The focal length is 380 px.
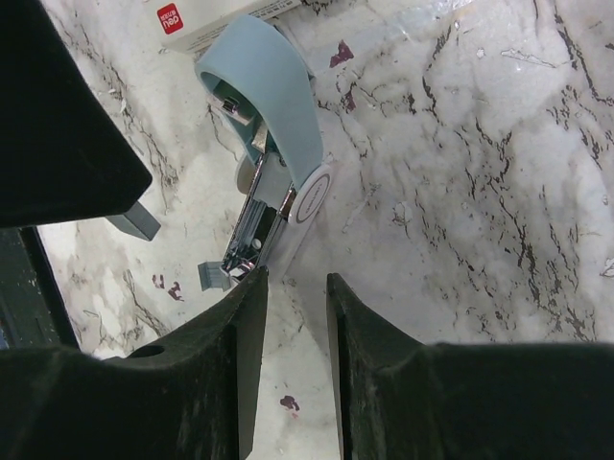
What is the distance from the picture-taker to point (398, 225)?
141 millimetres

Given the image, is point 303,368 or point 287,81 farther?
point 303,368

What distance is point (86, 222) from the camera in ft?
0.69

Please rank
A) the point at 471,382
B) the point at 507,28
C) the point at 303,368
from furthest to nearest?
1. the point at 303,368
2. the point at 507,28
3. the point at 471,382

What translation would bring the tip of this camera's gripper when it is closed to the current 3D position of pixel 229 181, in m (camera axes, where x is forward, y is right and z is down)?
(0.018, -0.030, -0.042)

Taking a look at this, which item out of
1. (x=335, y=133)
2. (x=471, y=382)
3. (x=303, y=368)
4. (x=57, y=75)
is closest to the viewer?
(x=471, y=382)

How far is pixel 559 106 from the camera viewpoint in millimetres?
114

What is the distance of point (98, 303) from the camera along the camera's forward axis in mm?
219

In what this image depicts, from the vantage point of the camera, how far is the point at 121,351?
0.22m

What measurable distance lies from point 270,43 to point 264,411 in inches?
6.52

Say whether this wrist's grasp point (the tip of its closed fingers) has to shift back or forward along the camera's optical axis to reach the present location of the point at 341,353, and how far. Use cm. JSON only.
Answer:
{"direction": "back", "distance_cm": 5.6}

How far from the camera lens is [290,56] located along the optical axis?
8.7 cm

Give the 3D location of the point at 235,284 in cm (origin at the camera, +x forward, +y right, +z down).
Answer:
(17.6, -3.5, 2.4)

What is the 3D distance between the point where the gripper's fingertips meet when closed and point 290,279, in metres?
0.01

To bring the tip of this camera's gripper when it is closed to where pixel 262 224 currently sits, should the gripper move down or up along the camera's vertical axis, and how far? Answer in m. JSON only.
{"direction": "up", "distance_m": 0.023}

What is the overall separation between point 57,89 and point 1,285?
258mm

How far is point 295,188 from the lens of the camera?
0.421 feet

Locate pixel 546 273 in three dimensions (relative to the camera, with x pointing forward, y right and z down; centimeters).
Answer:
(12.5, 7.9, 1.4)

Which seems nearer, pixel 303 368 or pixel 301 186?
pixel 301 186

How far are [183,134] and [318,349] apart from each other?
4.51 inches

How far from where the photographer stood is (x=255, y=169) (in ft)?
0.45

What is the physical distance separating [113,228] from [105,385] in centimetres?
18.0

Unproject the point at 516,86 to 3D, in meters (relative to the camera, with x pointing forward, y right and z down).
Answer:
(0.118, 0.065, -0.046)

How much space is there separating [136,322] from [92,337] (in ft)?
0.14

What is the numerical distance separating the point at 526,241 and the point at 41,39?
0.453 ft

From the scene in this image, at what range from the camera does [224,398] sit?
3.32 inches

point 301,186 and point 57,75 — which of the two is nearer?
point 57,75
